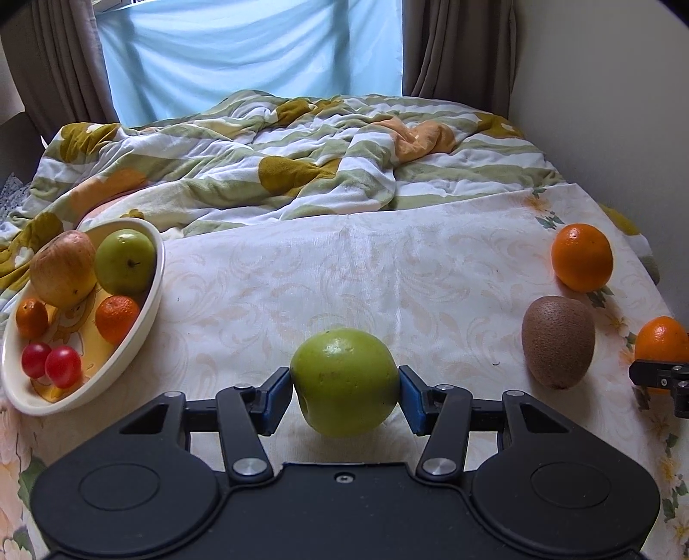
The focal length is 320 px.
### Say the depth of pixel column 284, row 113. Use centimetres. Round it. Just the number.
86

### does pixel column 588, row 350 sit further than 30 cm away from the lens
no

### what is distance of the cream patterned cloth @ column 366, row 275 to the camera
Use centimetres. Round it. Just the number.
23

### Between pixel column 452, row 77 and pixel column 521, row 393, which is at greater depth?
pixel column 452, row 77

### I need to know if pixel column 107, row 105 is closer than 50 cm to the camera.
no

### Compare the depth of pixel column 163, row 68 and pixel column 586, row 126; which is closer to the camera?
pixel column 586, row 126

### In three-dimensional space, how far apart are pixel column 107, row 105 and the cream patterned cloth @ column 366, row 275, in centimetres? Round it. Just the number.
143

